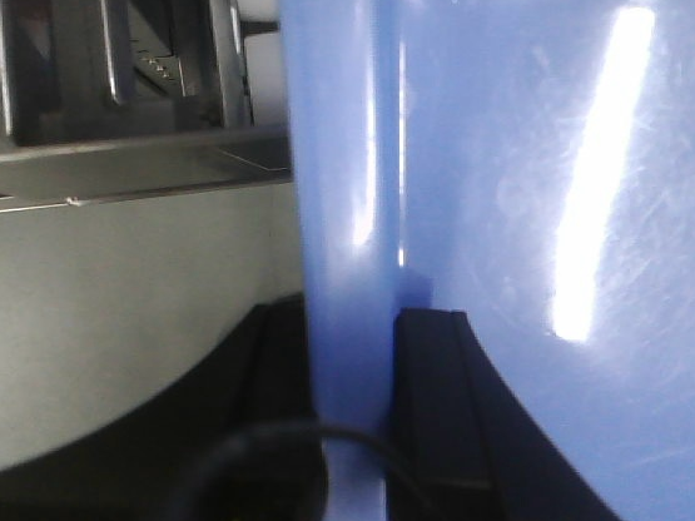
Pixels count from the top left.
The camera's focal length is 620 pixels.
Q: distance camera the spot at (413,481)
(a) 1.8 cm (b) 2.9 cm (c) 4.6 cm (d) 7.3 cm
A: d
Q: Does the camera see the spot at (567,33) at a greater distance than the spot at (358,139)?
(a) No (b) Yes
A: b
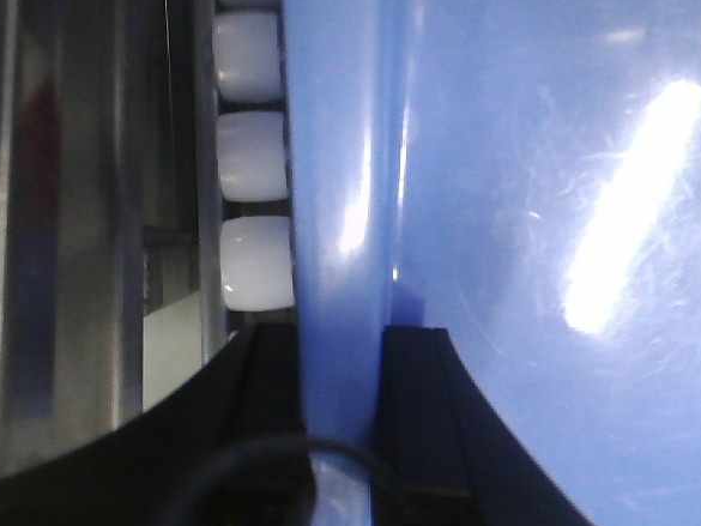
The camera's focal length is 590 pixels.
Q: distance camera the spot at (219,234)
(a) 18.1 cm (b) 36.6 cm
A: a
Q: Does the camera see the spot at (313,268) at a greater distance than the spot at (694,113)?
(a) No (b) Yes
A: a
